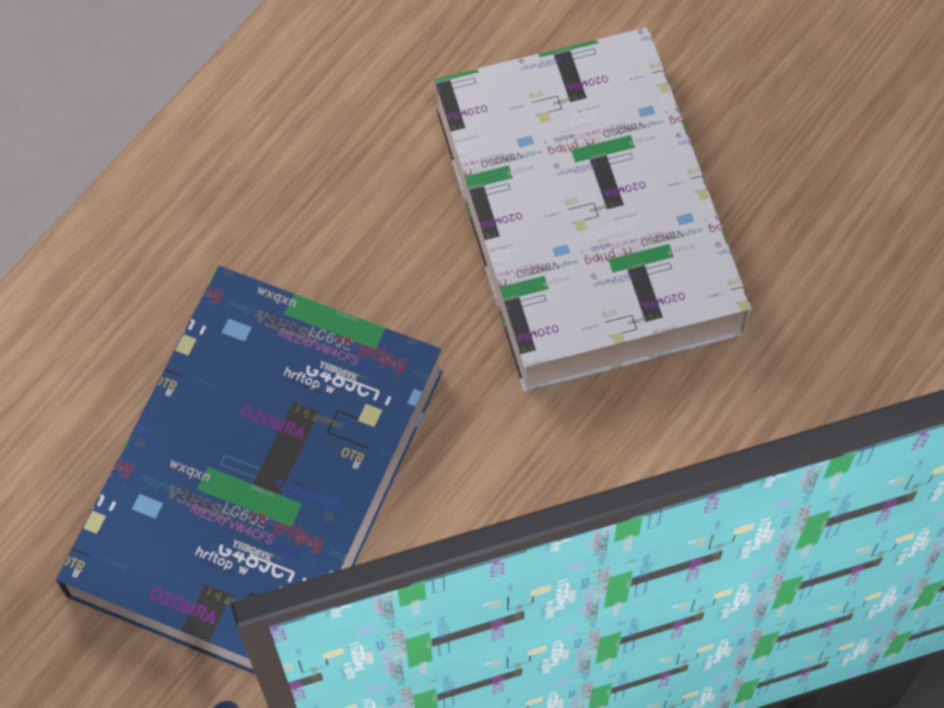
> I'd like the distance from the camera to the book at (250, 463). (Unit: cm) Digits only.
111.2
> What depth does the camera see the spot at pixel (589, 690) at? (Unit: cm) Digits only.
80.9
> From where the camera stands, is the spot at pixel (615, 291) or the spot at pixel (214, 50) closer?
spot at pixel (615, 291)
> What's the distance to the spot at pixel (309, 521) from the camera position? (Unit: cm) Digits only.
109.8
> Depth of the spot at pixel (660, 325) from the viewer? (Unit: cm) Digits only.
113.8
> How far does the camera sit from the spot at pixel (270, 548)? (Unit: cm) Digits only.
109.2
